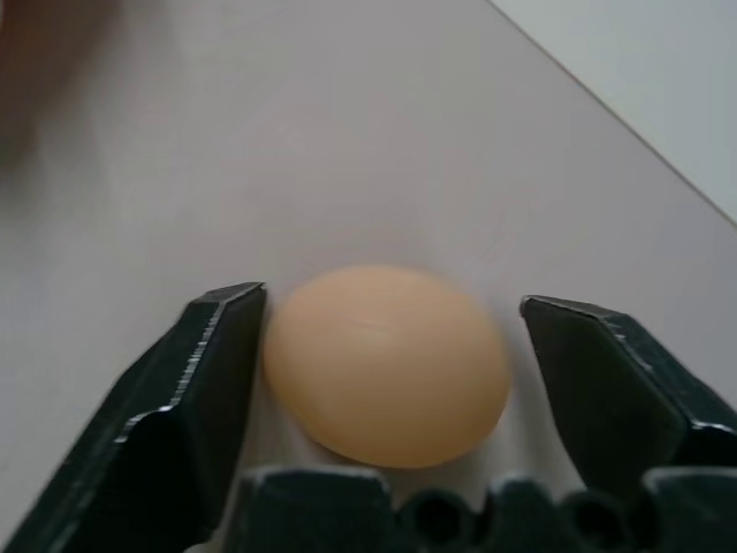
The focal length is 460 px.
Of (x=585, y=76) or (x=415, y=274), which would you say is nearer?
(x=415, y=274)

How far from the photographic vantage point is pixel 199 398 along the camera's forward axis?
0.061m

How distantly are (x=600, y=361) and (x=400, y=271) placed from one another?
3.9 centimetres

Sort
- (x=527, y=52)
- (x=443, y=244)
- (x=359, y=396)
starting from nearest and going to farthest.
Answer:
(x=359, y=396), (x=443, y=244), (x=527, y=52)

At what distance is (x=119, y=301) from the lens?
0.322 ft

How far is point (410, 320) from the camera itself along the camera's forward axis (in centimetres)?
8.3

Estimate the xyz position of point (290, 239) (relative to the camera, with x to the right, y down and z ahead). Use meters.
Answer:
(-0.018, -0.009, 0.114)

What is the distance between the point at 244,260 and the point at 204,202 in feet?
0.061

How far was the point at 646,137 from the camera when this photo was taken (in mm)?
175

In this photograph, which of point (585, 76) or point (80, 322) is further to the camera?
point (585, 76)

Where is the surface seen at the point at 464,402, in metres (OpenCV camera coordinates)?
(0.018, 0.022, 0.079)

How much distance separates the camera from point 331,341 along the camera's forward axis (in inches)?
3.14

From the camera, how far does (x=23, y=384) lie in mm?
87

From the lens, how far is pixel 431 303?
0.087 metres

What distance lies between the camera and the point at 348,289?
8.8 cm

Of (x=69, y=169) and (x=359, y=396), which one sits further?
(x=69, y=169)

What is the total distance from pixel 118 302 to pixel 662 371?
10.1cm

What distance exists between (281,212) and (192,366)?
0.061m

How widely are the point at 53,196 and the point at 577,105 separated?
17.3cm

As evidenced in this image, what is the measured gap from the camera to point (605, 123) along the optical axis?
0.172 m

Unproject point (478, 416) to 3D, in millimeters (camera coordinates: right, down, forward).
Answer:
(21, 25, 81)

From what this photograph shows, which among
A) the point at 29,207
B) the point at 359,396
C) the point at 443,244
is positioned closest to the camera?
the point at 359,396

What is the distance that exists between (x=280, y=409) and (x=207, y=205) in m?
0.053
